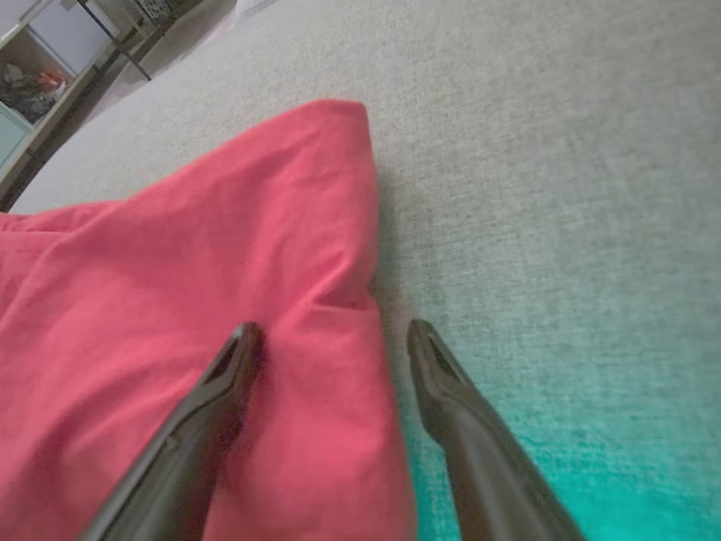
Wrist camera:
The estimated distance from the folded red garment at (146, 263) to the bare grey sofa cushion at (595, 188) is 12 centimeters.
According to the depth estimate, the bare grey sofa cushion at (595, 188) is 10 centimeters from the camera.
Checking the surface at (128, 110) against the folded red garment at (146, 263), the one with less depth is the folded red garment at (146, 263).
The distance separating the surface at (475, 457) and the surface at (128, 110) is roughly 40 centimeters.
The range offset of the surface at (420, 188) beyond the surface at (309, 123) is 2 centimeters.
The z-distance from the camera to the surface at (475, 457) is 7 centimeters.
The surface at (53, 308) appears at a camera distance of 10 centimeters.
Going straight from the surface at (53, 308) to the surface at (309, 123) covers 9 centimeters.
